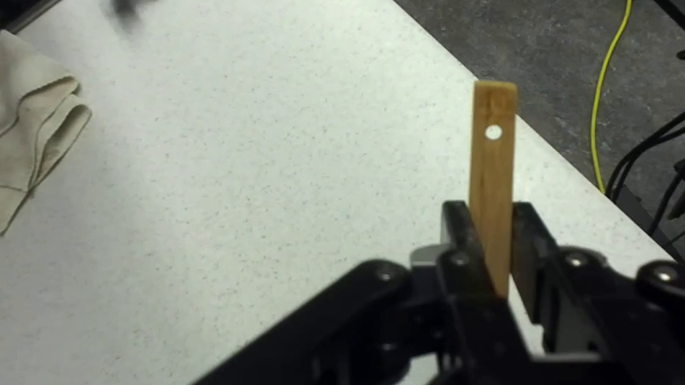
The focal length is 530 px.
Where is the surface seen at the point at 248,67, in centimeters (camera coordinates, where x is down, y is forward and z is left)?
(-10.9, 46.3, 8.1)

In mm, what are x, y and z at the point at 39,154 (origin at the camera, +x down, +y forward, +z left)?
(-34, 489, 265)

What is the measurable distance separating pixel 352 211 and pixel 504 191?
22.5 centimetres

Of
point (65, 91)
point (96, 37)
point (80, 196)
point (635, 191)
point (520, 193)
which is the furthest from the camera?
point (635, 191)

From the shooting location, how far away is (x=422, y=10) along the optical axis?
5.301ft

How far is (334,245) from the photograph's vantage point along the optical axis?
0.37 m

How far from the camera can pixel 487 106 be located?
159mm

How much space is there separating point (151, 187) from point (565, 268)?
1.276 feet

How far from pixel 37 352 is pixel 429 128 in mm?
341

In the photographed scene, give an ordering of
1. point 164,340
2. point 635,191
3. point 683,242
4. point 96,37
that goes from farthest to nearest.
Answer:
point 635,191, point 683,242, point 96,37, point 164,340

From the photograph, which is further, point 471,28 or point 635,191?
point 471,28

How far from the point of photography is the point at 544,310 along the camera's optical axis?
0.419ft

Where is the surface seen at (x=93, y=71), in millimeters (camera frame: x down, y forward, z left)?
(-118, 531, 241)

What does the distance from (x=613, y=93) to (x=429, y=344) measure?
1378 mm

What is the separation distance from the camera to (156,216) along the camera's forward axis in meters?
0.43

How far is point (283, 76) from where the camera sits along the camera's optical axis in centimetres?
44.5

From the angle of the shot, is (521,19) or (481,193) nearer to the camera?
(481,193)

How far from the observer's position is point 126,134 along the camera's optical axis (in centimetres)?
48.2

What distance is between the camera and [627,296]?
10.1 centimetres

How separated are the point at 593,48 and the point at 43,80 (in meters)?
1.31

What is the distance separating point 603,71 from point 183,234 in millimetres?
1249

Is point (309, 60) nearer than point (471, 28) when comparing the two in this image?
Yes

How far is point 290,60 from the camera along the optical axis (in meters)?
0.45
